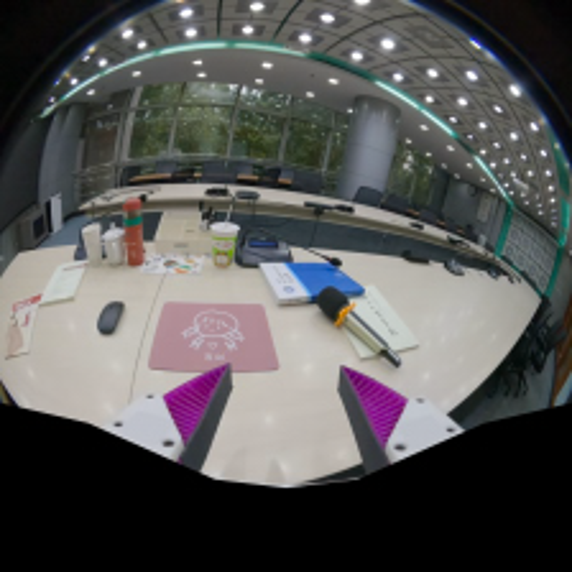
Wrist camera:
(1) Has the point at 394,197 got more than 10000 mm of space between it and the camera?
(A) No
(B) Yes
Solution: (A) No
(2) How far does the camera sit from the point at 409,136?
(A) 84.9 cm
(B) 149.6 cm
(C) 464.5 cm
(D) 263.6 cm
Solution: (C) 464.5 cm
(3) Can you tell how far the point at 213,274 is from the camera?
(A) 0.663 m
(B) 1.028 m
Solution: (A) 0.663 m
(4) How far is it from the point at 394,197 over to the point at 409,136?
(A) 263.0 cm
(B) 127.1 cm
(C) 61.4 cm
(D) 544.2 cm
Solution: (A) 263.0 cm
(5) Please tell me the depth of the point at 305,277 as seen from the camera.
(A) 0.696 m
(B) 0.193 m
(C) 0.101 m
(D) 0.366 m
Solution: (A) 0.696 m
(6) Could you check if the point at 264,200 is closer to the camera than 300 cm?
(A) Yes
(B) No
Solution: (A) Yes
